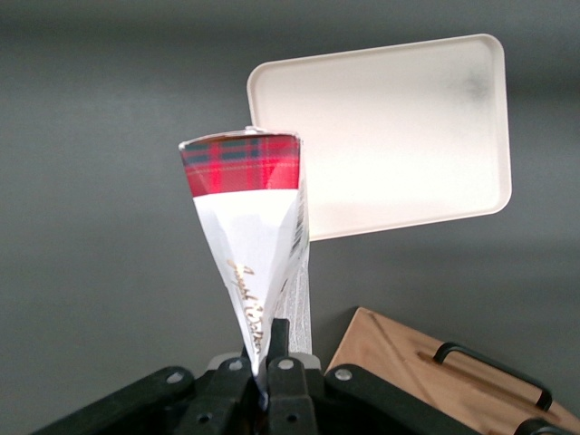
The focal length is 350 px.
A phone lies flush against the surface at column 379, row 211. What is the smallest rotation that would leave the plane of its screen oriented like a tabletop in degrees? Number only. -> 0
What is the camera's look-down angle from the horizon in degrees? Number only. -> 83
